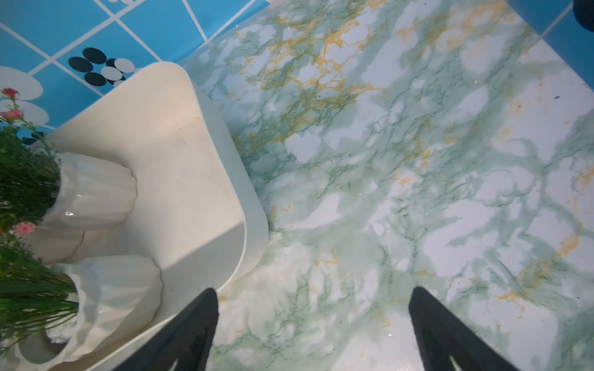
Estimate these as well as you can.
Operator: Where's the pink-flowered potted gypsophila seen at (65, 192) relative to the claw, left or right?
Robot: left
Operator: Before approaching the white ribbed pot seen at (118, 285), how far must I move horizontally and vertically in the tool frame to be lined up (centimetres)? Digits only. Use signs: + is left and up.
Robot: [+20, -10]
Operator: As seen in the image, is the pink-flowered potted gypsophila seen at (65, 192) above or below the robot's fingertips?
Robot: above
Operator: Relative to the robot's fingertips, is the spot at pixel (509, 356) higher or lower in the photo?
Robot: lower
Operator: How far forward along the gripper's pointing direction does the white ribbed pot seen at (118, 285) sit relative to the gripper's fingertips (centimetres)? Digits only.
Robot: 9
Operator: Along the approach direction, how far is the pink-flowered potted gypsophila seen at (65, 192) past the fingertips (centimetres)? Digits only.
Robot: 14
